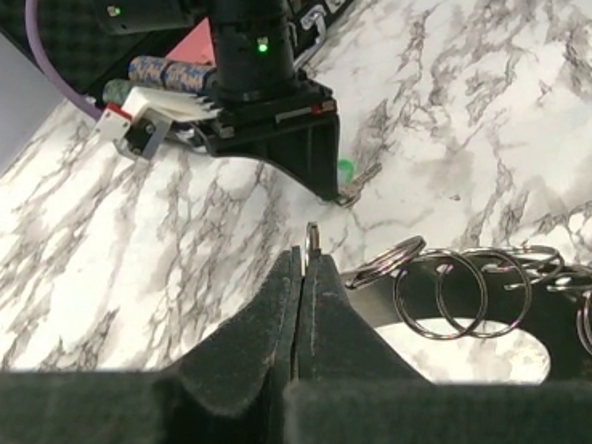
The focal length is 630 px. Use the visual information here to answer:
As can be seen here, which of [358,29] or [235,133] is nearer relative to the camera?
[235,133]

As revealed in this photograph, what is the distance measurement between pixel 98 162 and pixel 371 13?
1.163ft

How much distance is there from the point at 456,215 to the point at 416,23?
0.28m

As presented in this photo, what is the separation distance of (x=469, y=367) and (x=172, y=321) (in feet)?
0.80

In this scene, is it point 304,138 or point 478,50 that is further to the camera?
point 478,50

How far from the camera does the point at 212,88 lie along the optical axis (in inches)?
17.79

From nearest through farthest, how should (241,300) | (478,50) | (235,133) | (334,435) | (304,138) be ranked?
1. (334,435)
2. (235,133)
3. (304,138)
4. (241,300)
5. (478,50)

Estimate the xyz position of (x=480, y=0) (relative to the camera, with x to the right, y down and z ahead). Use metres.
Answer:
(0.192, -0.231, 0.632)

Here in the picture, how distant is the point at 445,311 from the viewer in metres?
0.15

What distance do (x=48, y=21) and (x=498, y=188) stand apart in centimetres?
56.6

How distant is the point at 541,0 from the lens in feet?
1.94

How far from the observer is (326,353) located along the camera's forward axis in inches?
3.46

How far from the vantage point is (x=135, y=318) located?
1.767ft

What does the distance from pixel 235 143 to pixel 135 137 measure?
6.8cm

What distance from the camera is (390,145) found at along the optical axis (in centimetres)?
54.8

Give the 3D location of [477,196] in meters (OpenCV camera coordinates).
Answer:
(0.138, -0.020, 0.471)

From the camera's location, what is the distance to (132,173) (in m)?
0.68

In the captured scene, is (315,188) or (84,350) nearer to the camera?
(315,188)

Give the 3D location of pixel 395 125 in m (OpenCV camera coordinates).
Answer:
(0.090, -0.087, 0.561)

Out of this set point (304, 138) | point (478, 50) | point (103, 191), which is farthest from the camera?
point (103, 191)

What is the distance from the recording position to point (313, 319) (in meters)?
0.10

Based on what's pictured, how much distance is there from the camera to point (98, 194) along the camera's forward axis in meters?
0.68

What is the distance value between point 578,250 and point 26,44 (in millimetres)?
639
